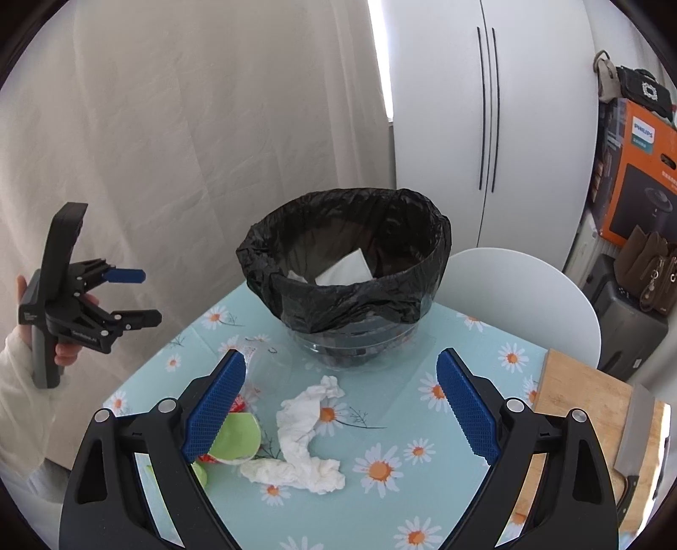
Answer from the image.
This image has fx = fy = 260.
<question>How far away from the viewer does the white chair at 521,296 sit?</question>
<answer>39.4 centimetres</answer>
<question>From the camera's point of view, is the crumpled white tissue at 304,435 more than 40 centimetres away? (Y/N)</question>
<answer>N</answer>
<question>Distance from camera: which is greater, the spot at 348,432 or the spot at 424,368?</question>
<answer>The spot at 424,368</answer>
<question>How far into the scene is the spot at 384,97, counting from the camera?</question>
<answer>103.3 centimetres</answer>
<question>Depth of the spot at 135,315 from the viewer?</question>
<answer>18.8 centimetres</answer>
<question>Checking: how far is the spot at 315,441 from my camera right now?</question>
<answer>28.9 centimetres</answer>
